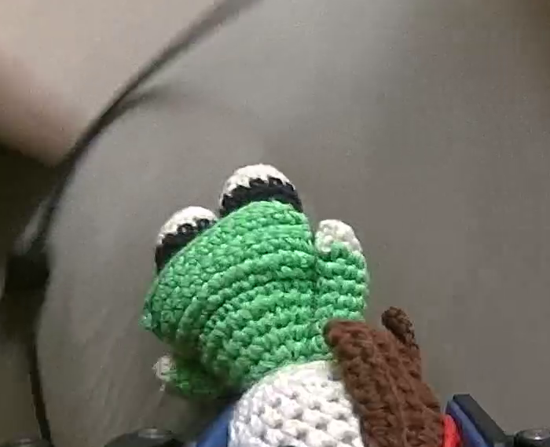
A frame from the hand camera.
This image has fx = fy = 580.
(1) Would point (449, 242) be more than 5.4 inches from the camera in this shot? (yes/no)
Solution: yes
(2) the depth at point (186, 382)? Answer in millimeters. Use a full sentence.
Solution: From where the picture was taken, point (186, 382) is about 155 millimeters away.
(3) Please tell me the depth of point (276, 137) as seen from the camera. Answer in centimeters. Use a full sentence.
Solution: In camera coordinates, point (276, 137) has a depth of 23.1 centimeters.
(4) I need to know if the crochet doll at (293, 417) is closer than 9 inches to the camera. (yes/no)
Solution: yes
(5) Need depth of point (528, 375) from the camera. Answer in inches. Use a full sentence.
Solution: From the viewpoint of this photo, point (528, 375) is 7.8 inches away.
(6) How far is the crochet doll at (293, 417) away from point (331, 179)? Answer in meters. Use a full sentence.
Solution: Between the crochet doll at (293, 417) and point (331, 179), the distance is 0.123 meters.
